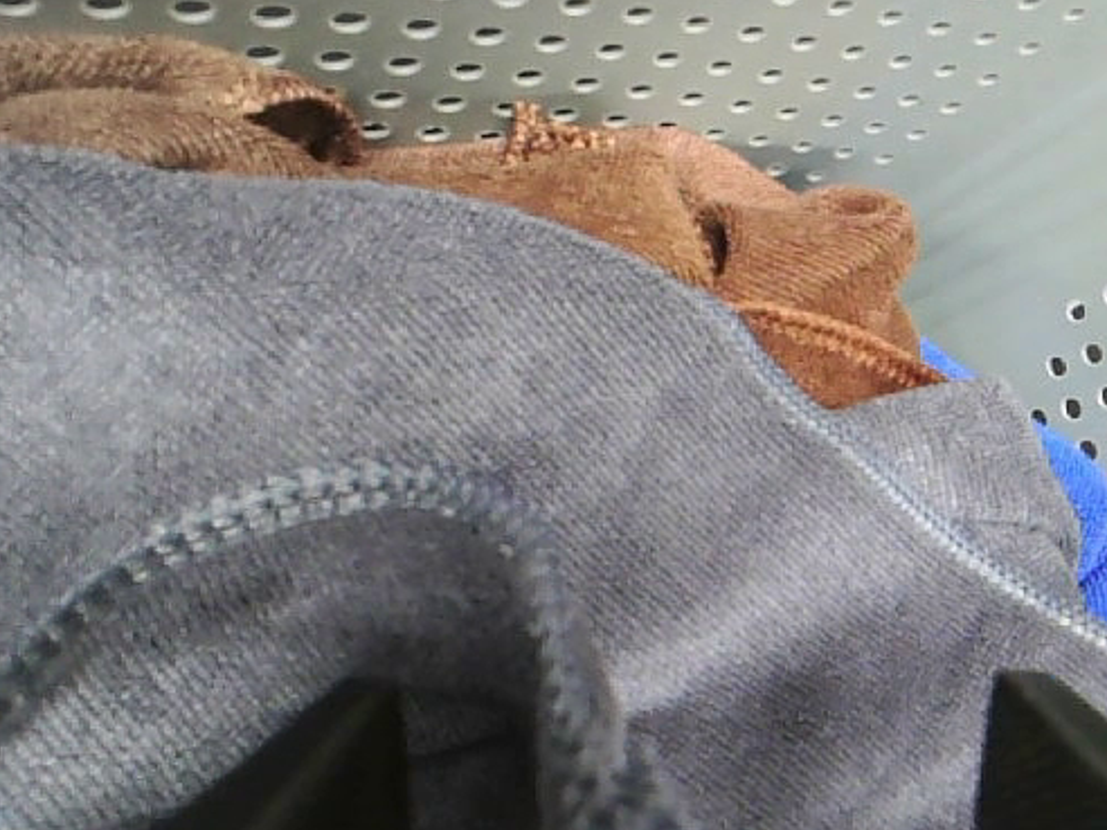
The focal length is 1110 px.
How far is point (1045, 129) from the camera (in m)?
0.23
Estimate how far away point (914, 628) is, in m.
0.19
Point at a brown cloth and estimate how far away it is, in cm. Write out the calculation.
Position in the image: (763, 244)
Endpoints: (20, 34), (908, 316)
Size in the image = sqrt((908 - 20)^2 + (316 - 34)^2) = 932 px
Actual size: about 15.1 cm
Distance = focal length * actual size / size in the image = 1110 * 15.1 / 932 = 18.0 cm
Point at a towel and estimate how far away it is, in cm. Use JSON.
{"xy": [718, 583], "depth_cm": 18.2}
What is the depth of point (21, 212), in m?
0.12
